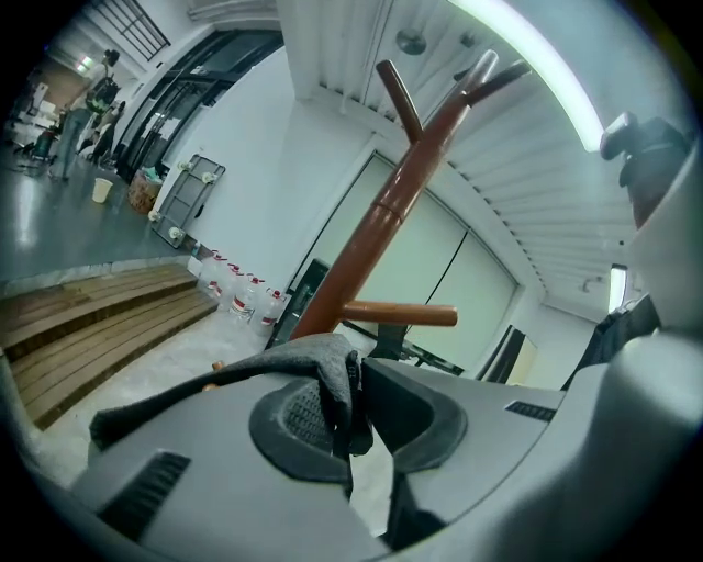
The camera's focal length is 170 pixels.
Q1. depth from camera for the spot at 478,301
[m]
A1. 2.38 meters

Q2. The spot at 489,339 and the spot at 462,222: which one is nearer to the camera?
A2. The spot at 462,222

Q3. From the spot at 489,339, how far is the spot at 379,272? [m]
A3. 2.64 meters

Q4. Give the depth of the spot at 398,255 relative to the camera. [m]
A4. 2.10 meters

